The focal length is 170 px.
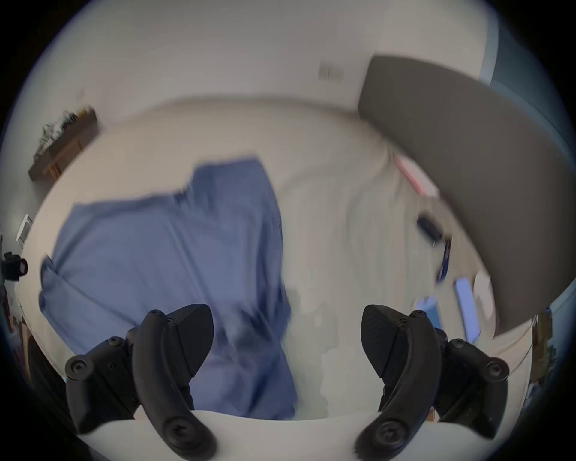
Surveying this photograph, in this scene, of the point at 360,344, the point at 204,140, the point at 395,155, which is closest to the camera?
the point at 360,344

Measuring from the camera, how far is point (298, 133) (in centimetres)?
61.3

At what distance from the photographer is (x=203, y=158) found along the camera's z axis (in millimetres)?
441

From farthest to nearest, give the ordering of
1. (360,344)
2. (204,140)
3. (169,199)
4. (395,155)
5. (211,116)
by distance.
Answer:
(211,116) → (395,155) → (204,140) → (169,199) → (360,344)

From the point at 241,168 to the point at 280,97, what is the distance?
3.121 feet

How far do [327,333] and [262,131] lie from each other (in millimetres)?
678

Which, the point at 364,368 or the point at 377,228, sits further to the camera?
the point at 377,228

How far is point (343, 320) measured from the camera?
0.225 meters

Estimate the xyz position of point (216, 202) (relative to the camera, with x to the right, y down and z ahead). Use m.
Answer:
(-0.150, -0.060, 0.332)

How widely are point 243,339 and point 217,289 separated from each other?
0.270ft

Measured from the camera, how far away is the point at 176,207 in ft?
1.035

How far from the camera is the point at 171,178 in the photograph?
14.70 inches

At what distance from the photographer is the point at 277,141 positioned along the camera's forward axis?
0.538 meters

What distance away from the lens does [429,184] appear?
528 mm

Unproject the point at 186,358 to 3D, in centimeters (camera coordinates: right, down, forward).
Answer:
(-4.9, 6.1, 5.7)

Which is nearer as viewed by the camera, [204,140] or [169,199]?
[169,199]

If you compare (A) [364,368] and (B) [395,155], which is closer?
(A) [364,368]

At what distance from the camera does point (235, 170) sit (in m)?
0.396

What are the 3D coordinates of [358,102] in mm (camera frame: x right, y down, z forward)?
(520, -945, 954)

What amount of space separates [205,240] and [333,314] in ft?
0.797

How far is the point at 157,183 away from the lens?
1.179 ft

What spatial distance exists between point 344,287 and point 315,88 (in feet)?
4.170

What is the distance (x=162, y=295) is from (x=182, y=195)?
0.230m
